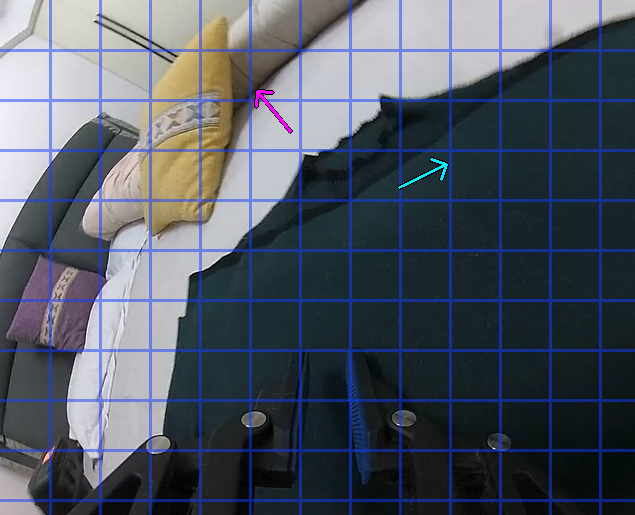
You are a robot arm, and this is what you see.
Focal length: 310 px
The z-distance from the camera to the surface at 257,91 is 604 millimetres.
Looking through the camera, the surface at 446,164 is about 136 millimetres away.
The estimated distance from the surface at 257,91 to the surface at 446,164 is 597 millimetres.
